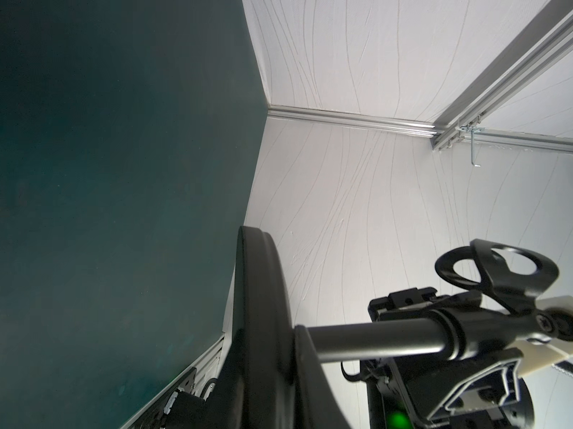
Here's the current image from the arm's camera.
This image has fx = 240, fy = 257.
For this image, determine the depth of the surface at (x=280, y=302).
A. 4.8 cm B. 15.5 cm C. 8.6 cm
C
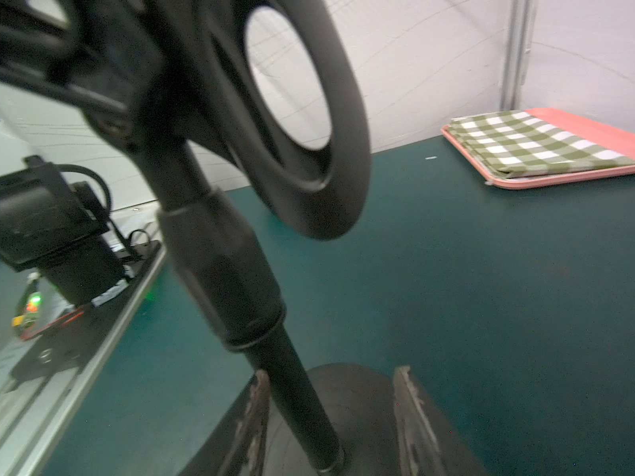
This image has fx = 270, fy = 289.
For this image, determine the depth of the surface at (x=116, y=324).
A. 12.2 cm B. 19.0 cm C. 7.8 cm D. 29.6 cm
D
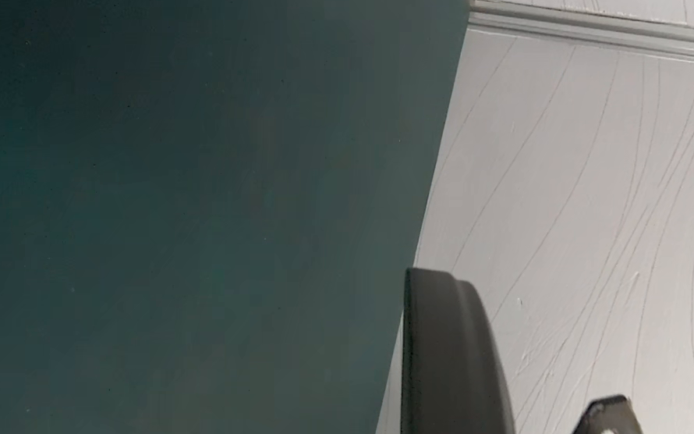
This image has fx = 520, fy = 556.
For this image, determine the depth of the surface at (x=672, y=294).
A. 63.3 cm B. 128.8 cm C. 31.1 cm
A
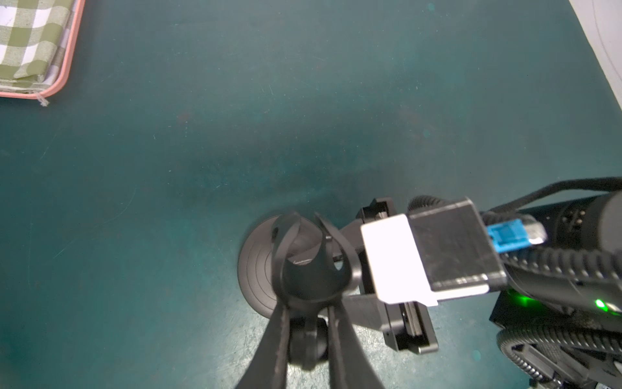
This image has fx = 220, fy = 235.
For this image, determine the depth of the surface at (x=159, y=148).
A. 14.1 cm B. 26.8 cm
B
